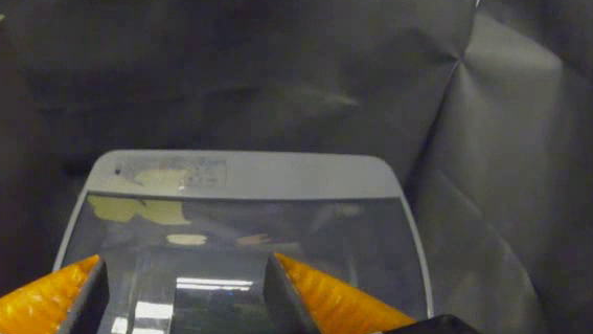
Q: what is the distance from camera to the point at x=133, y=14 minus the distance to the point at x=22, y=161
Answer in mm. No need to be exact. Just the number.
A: 254
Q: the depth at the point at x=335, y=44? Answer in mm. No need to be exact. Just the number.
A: 661
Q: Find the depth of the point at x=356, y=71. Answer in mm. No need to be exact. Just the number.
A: 704
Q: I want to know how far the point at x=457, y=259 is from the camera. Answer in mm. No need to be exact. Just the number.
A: 634
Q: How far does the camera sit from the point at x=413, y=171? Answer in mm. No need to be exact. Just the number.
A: 810
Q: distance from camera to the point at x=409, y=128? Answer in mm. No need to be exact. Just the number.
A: 751
